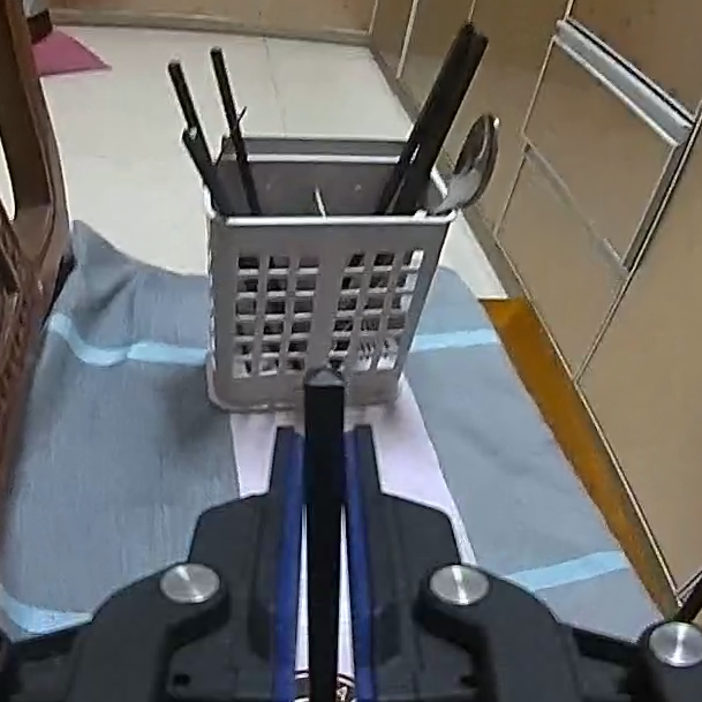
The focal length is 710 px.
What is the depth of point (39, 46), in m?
1.970
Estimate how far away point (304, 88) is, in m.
2.034
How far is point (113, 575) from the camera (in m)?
0.363
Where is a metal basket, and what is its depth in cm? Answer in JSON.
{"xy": [315, 280], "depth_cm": 42.0}
